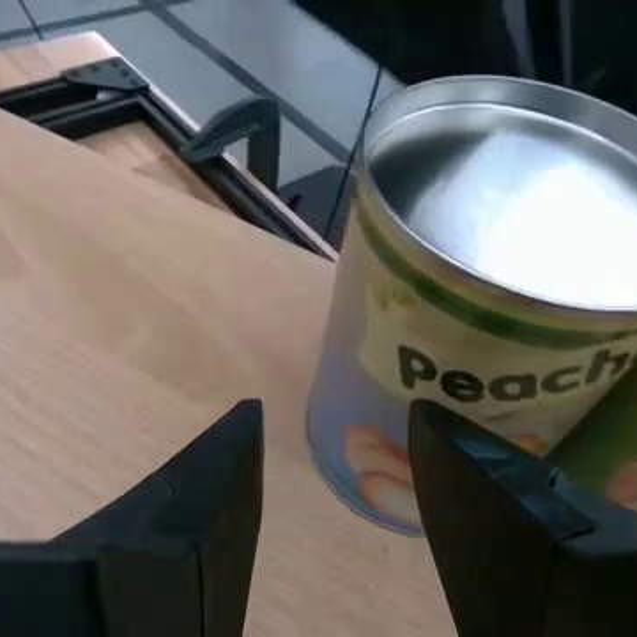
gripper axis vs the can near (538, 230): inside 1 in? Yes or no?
No.
